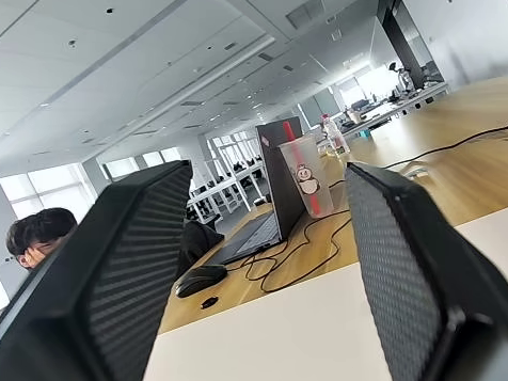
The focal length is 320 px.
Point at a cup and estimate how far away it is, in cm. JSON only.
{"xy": [301, 155], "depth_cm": 68.3}
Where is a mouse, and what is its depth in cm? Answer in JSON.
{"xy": [196, 280], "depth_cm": 62.6}
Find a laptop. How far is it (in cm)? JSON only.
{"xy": [275, 232], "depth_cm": 70.4}
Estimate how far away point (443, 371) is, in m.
0.053
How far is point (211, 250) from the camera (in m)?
0.904
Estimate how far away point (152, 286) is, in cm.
7.5
